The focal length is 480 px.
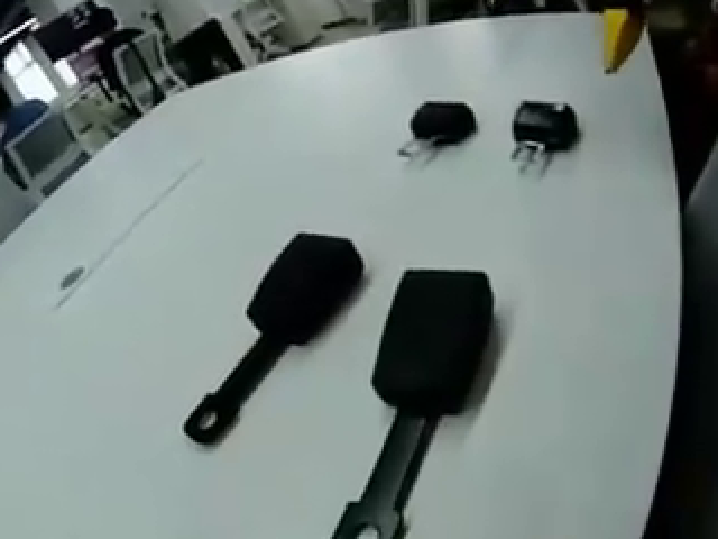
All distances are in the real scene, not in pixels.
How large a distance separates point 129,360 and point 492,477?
284 millimetres

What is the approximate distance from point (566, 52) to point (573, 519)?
519mm

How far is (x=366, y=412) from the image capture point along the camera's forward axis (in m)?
0.239

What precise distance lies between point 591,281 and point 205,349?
25.7cm

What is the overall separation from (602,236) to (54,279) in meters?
0.599

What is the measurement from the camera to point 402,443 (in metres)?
0.213

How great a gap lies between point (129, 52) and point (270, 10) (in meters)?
1.936

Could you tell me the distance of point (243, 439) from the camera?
0.249m

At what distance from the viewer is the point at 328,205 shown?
0.403 m

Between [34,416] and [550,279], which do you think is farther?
[34,416]

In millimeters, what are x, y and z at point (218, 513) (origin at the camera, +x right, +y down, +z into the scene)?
(-69, 126, 215)

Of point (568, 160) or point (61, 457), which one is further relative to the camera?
point (568, 160)

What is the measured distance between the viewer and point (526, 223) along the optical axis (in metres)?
0.307

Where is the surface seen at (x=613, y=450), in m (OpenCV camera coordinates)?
(0.118, 0.074, 0.180)

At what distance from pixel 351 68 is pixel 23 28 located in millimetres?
6472

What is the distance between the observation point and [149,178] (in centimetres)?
65.3

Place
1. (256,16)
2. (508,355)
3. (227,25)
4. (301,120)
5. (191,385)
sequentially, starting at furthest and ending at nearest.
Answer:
(256,16) > (227,25) > (301,120) > (191,385) > (508,355)

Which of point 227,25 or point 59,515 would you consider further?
point 227,25

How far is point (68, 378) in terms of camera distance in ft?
1.151

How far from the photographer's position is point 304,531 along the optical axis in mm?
197

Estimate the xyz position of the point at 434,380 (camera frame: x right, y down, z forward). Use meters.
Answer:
(0.036, 0.050, 0.216)

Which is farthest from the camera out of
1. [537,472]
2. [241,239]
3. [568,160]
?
[241,239]

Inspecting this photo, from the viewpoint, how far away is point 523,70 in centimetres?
49.2
